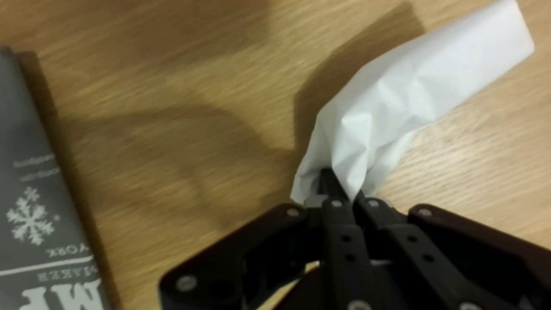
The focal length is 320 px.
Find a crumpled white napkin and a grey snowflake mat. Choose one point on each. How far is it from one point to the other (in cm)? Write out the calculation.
Crumpled white napkin: at (400, 93), depth ~ 12.8 cm
Grey snowflake mat: at (39, 207), depth ~ 15.3 cm
Difference in the image plane ~ 17.2 cm
Depth difference = 15.3 - 12.8 = 2.5 cm
Distance = sqrt(difference in the image plane**2 + depth difference**2) = sqrt(17.2**2 + 2.5**2) = 17.4 cm
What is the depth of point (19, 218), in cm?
15.5
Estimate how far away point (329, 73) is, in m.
0.162
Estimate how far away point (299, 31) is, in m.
0.157
